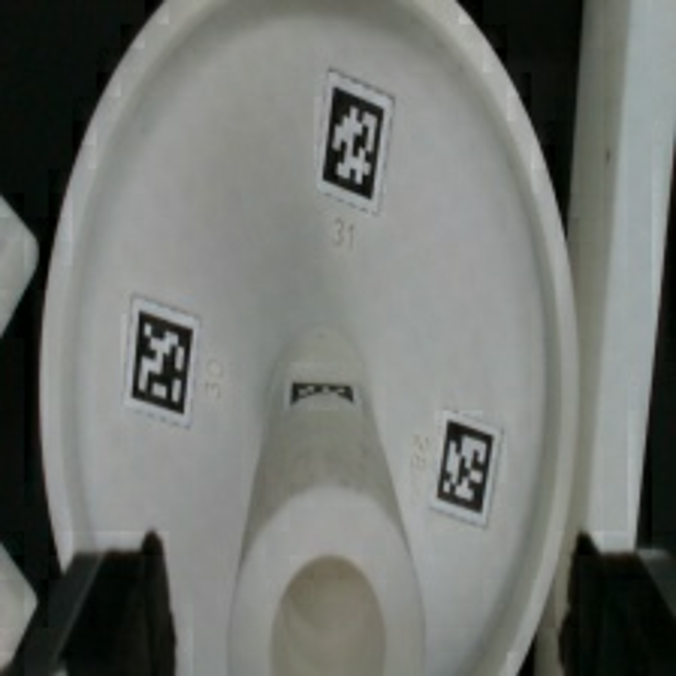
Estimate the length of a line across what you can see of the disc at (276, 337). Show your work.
Actual size ≈ 19.4 cm
Edge pixels: (43, 337), (571, 337)
Size in pixels = 571 − 43 = 528 px
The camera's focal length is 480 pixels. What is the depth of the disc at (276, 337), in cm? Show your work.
Distance from the camera = focal length × actual size ÷ size in pixels = 480 × 19.4 ÷ 528 = 17.6 cm
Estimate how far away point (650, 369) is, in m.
0.18
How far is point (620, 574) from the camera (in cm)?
7.6
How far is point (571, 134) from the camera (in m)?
0.19
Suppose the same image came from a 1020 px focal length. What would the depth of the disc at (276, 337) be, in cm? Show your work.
Distance from the camera = focal length × actual size ÷ size in pixels = 1020 × 19.4 ÷ 528 = 37.5 cm
